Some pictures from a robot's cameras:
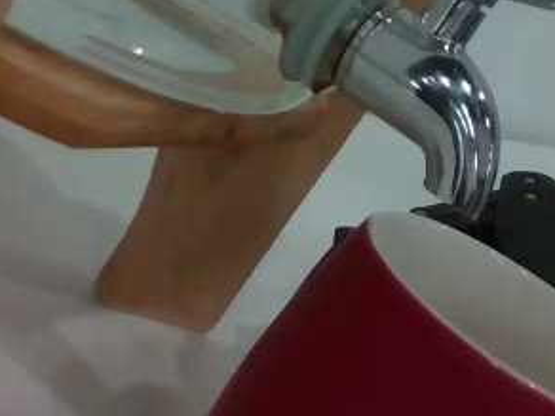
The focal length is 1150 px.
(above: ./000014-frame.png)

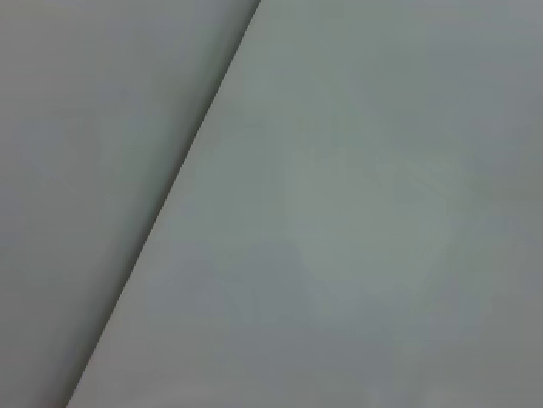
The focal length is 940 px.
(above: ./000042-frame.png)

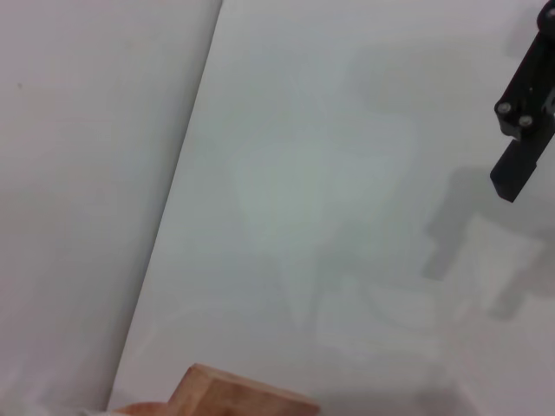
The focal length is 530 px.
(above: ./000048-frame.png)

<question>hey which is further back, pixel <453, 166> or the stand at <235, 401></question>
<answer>pixel <453, 166></answer>
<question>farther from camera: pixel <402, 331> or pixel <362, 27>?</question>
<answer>pixel <362, 27></answer>
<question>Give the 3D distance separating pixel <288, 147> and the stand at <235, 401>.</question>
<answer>roughly 0.234m</answer>
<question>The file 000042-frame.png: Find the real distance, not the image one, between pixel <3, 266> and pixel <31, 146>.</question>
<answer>roughly 0.051m</answer>
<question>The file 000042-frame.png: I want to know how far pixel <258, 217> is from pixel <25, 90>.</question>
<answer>roughly 0.128m</answer>
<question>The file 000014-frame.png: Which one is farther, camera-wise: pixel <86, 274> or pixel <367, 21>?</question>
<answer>pixel <86, 274></answer>
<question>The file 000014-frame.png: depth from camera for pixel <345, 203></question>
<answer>roughly 0.550m</answer>
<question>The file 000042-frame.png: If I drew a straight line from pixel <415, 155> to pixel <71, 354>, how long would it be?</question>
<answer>roughly 0.187m</answer>
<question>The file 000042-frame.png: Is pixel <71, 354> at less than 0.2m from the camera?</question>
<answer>no</answer>
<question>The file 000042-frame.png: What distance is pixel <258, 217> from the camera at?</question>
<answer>roughly 0.456m</answer>
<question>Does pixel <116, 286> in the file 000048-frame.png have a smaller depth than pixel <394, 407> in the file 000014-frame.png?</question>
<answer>no</answer>
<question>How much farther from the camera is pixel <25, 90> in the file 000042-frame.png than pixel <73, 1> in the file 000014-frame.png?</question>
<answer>0.128m</answer>
